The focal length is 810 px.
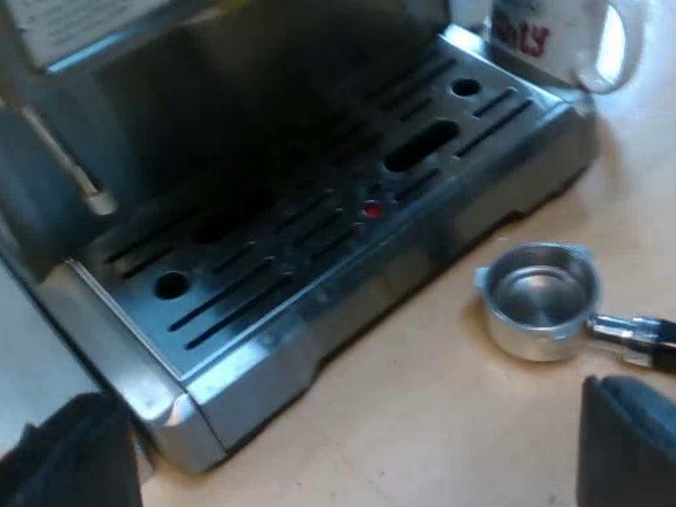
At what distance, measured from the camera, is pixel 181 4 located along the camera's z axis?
275mm

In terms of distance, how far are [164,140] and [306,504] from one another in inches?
8.20

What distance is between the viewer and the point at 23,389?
0.396 metres

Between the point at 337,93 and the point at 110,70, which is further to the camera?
the point at 337,93

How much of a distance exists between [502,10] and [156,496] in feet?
1.242

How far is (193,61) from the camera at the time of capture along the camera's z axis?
434 millimetres

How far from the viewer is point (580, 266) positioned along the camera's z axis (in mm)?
434

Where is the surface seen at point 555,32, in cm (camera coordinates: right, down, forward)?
(14.2, -14.4, 53.9)

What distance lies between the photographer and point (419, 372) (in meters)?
0.443

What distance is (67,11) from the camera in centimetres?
24.9

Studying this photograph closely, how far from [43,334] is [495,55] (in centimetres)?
32.5

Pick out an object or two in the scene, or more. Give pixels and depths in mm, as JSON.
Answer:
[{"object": "white mug", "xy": [555, 0], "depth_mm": 522}, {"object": "metal holder", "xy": [542, 301], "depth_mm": 442}]

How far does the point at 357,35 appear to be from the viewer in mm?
508

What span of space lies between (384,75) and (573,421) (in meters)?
0.246

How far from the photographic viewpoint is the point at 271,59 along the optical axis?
0.471 metres

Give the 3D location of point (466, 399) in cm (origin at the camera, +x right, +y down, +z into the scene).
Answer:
(6.8, 7.7, 43.0)

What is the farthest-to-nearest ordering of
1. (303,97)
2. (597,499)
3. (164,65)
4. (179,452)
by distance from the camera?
1. (303,97)
2. (164,65)
3. (179,452)
4. (597,499)

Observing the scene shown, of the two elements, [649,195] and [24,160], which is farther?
[649,195]
